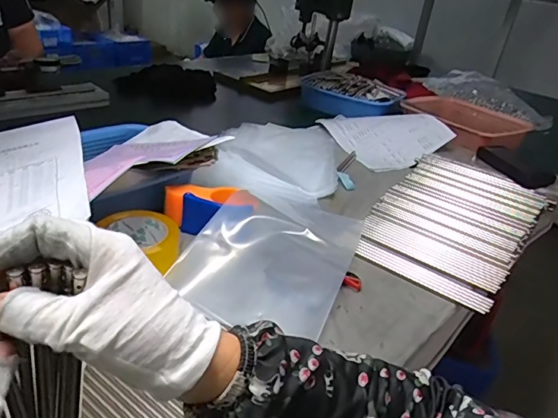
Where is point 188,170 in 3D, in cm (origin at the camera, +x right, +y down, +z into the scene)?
(-14.0, -6.0, 69.7)

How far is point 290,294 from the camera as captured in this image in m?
0.553

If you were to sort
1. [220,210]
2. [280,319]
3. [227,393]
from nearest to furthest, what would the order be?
[227,393]
[280,319]
[220,210]

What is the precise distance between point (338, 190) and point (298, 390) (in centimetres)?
59.0

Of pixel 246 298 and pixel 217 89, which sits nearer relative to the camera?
pixel 246 298

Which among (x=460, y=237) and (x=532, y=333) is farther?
(x=532, y=333)

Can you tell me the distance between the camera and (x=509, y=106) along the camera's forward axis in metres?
1.468

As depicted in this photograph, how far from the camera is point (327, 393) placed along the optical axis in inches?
10.37

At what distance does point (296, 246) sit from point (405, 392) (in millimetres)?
337

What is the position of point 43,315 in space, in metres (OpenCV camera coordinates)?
(-0.108, 0.049, 0.206)

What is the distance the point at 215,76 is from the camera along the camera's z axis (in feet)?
4.398

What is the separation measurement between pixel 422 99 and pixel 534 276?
0.862 m

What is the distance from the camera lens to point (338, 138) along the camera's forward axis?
105.5 centimetres

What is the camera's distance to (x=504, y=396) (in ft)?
4.937

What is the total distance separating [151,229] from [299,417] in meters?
0.420

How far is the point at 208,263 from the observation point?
571 millimetres

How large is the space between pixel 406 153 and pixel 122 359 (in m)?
0.860

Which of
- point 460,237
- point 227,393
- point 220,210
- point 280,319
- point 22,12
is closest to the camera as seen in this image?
point 227,393

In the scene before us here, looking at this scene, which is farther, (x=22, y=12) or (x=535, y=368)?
(x=535, y=368)

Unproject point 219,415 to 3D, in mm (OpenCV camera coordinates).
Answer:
(-33, 114, 248)

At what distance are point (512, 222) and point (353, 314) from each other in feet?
1.247

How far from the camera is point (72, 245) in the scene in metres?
0.224

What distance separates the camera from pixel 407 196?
0.818 meters
